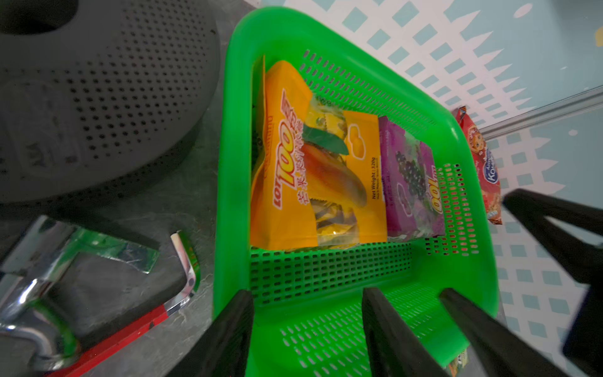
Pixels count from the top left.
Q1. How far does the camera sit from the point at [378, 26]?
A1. 35.1 centimeters

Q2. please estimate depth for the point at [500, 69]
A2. 44.7 centimeters

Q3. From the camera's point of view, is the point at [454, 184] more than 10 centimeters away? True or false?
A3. true

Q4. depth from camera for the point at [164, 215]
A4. 17.1 centimeters

